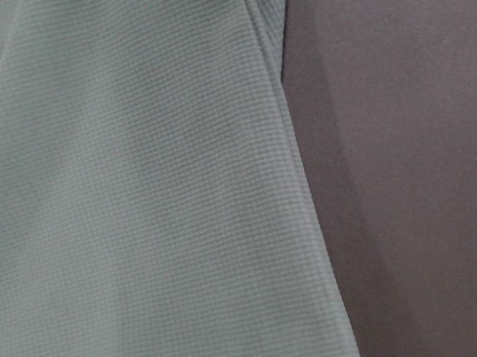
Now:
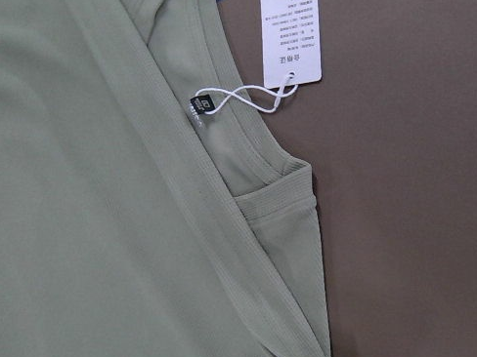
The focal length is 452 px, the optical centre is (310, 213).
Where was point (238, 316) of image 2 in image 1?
out of view
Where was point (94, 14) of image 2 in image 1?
out of view
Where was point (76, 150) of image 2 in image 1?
out of view
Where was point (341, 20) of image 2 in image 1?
[311, 111]
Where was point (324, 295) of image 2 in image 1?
out of view
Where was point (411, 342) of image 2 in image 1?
out of view
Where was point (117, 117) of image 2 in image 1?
out of view
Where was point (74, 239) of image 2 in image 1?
out of view
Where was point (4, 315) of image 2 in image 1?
out of view
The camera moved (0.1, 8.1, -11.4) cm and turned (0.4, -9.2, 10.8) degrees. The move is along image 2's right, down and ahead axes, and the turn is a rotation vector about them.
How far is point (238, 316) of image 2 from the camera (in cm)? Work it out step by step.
In image 1: out of view, so can't triangulate
Depth ≈ 30.9 cm
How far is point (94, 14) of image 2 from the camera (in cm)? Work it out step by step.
In image 1: out of view, so can't triangulate
Depth ≈ 34.8 cm
